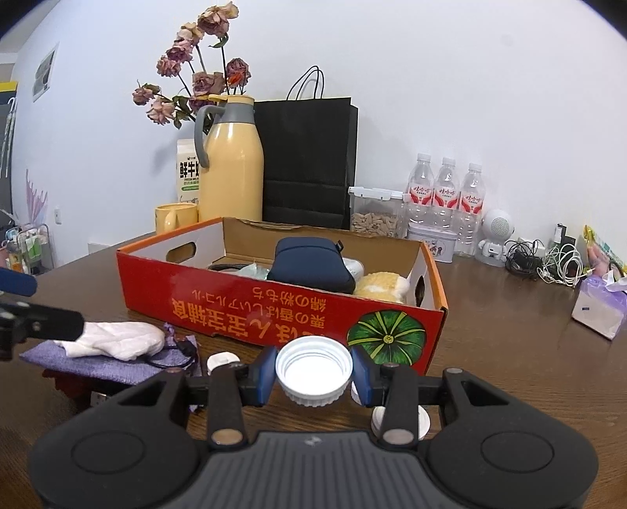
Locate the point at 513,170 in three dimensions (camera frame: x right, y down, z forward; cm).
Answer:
(49.5, -27.8, 55.9)

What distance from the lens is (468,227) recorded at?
601 millimetres

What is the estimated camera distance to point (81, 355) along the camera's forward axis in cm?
14.6

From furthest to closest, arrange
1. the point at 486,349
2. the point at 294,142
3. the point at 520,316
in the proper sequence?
1. the point at 294,142
2. the point at 520,316
3. the point at 486,349

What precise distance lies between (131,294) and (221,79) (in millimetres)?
526

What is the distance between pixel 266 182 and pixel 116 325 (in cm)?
52.7

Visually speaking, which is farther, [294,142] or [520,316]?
[294,142]

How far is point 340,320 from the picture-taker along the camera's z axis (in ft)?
0.697

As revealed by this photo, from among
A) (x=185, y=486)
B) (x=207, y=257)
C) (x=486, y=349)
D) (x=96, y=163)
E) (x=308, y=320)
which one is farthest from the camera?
(x=96, y=163)

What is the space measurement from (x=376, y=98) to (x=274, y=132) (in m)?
0.267

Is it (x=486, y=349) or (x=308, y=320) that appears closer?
(x=308, y=320)

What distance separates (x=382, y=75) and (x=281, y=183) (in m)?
0.381

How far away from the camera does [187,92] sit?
0.726 m

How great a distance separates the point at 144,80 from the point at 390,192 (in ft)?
3.228

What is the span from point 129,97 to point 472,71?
116.0 centimetres

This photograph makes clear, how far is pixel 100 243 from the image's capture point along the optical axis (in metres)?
1.068

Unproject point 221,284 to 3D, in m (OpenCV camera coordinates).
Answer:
(-0.076, 0.002, 0.231)

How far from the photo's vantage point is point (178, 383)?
0.258ft

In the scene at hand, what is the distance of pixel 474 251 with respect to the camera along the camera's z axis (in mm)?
636

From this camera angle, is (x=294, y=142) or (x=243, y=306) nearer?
(x=243, y=306)

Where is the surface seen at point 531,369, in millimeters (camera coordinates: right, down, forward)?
(226, 91, 232)

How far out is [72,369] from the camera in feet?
0.434

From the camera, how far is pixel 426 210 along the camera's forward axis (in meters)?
0.619
